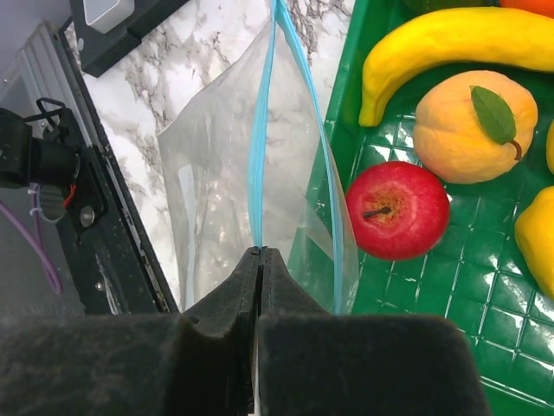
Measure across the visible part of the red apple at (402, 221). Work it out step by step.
Actual size ≈ 7.0 cm
Edges: (387, 162), (411, 257)
Apparent size = sqrt((411 - 387)^2 + (257 - 162)^2) = 98 px
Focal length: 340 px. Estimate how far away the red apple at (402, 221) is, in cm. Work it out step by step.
Depth = focal length * actual size / apparent size = 340 * 7.0 / 98 = 24.3 cm
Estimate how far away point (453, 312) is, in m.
0.273
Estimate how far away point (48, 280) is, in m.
0.509
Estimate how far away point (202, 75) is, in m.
0.417
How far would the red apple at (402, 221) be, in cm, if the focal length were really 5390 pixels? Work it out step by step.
Depth = focal length * actual size / apparent size = 5390 * 7.0 / 98 = 385.0 cm
